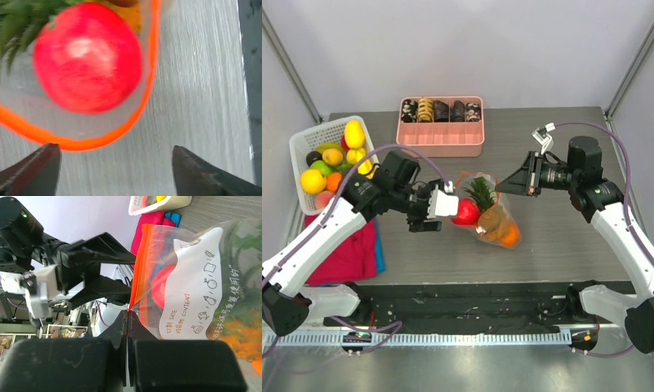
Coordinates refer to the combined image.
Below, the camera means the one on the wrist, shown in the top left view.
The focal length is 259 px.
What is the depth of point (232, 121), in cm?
33.1
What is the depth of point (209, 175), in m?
0.098
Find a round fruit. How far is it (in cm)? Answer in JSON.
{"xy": [87, 58], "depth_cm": 15.5}
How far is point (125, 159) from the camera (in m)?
0.369
